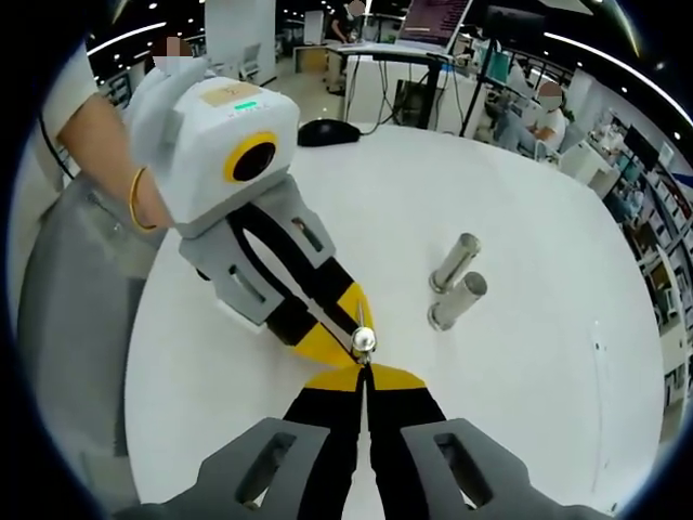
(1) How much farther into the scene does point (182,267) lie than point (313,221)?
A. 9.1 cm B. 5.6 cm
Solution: B.
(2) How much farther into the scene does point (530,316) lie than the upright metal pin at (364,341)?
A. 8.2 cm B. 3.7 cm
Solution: A.
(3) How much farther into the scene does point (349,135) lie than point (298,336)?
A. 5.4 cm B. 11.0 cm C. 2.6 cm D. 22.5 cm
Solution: D.
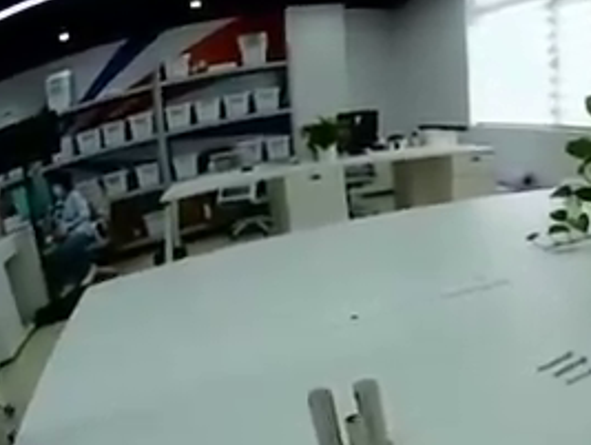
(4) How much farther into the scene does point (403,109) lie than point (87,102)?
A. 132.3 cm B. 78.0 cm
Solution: B.
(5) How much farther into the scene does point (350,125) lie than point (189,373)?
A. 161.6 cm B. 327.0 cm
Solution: B.
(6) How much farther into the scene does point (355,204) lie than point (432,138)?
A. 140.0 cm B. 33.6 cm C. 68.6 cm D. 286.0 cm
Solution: C.
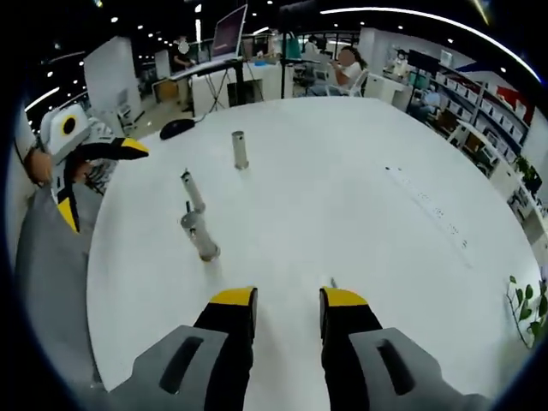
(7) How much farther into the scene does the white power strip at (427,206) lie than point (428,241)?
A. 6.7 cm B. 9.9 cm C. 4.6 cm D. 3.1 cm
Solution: C.
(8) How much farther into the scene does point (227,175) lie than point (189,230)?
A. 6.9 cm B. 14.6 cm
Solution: B.
